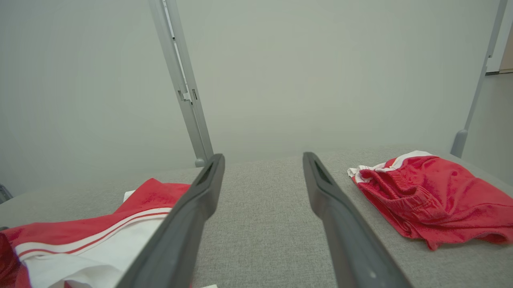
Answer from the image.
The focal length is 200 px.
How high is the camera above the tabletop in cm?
20.9 centimeters

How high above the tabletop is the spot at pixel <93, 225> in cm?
4.7 centimeters

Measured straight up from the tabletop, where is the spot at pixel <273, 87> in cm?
11.3 centimeters

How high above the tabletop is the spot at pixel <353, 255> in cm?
15.0 centimeters

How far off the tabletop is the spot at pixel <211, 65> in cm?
20.5 centimeters

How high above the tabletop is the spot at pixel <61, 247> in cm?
4.7 centimeters

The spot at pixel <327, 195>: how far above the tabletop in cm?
15.4 centimeters

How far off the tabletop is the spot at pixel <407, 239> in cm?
0.0 centimeters

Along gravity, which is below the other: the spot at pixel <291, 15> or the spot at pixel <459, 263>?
The spot at pixel <459, 263>

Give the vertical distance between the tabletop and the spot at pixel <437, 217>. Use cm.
3.6 centimeters

